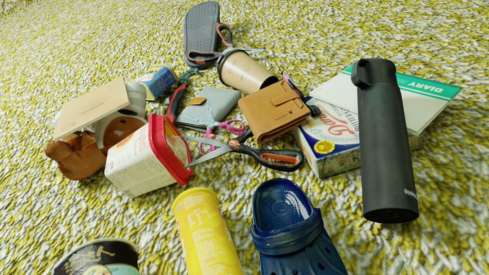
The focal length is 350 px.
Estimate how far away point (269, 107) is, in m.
0.633
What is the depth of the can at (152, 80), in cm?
88.6
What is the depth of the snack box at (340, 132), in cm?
62.3
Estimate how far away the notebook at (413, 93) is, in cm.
62.5
